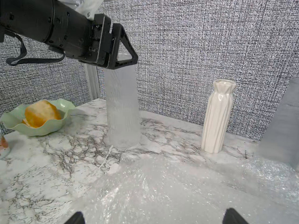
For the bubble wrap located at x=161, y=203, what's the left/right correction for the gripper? Right 2.4 cm.
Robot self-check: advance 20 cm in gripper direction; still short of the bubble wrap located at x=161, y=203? No.
